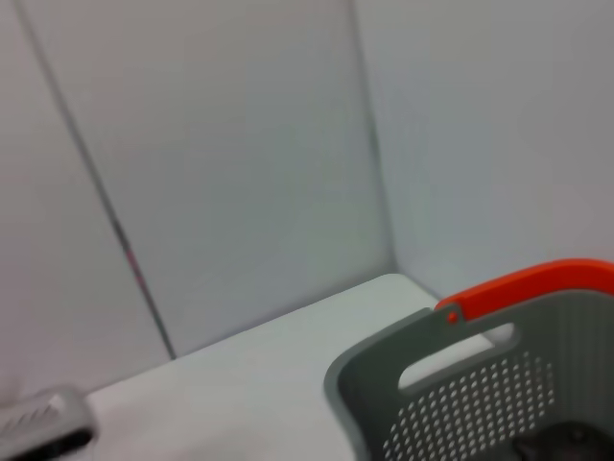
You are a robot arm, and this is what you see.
Depth reading at the surface at <476, 344>? In centimeters, please. Format: JSON
Answer:
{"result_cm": 66.3}
Quick one: depth of the surface at <186, 36>? In centimeters, please. Format: JSON
Answer:
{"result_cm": 64.7}
For this image, determine the depth of the surface at <425, 90>. In centimeters, please. Format: JSON
Answer:
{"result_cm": 62.4}
How far from the camera would you say the surface at <300, 18> is? In centimeters, please. Format: JSON
Answer:
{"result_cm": 68.6}
What's the range from the camera to the surface at <119, 406>? In centimeters, please. Format: JSON
Answer:
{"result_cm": 72.6}
